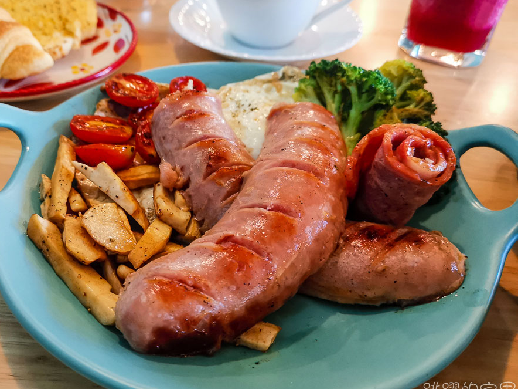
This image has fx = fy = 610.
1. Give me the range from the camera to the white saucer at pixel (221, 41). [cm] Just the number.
47.3
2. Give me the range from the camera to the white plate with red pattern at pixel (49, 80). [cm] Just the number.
42.7
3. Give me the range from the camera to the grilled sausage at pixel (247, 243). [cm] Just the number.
26.2
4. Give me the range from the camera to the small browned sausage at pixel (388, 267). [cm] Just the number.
27.4
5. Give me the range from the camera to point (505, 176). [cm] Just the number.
36.8
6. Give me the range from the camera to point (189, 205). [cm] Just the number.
31.7
